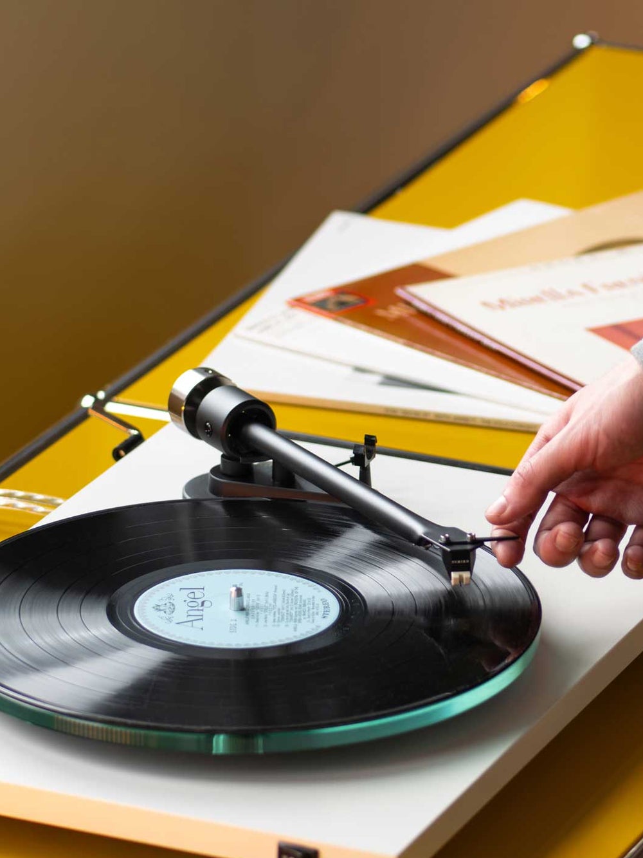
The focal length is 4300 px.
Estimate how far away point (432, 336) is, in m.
2.628
